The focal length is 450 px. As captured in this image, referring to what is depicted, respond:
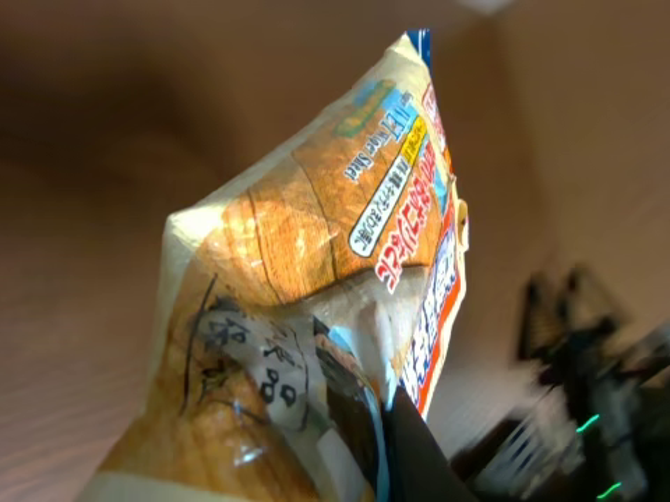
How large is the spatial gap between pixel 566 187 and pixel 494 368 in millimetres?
446

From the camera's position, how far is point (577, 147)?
2.792 ft

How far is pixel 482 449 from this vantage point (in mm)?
541

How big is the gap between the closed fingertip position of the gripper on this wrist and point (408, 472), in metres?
0.034

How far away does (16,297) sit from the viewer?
0.282 m

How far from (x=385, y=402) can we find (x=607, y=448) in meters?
0.407

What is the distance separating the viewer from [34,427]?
27.6cm

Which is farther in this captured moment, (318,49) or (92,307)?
(318,49)

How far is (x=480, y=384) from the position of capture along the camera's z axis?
60.7 cm

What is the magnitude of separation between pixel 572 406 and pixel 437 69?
51.7 centimetres

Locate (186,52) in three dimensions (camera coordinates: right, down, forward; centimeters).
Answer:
(-12.9, -17.3, 39.8)

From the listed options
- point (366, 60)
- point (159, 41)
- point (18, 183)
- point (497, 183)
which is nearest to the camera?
point (18, 183)

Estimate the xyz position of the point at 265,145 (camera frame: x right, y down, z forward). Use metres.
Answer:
(-0.066, -0.101, 0.437)

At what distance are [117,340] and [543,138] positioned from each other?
856 mm

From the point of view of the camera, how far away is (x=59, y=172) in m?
0.313

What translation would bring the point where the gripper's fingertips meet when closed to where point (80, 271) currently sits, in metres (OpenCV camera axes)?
(-0.173, -0.020, 0.214)

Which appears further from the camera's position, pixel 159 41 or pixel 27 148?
pixel 159 41

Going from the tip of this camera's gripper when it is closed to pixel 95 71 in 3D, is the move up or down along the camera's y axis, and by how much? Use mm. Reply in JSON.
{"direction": "up", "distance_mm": 167}

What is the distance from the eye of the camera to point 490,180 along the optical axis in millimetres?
744

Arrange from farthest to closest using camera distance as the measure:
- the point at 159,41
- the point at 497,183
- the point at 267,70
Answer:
1. the point at 497,183
2. the point at 267,70
3. the point at 159,41

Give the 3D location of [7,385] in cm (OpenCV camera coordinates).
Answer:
(-19.2, 7.9, 27.1)

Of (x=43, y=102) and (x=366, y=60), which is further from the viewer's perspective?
(x=366, y=60)

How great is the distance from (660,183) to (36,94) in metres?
0.907

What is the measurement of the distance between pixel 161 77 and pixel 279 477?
38.6 centimetres

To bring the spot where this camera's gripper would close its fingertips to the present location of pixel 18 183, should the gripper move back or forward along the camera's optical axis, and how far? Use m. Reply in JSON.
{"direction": "forward", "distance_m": 0.201}

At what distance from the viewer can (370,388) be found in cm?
8.4

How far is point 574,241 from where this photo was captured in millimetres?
898
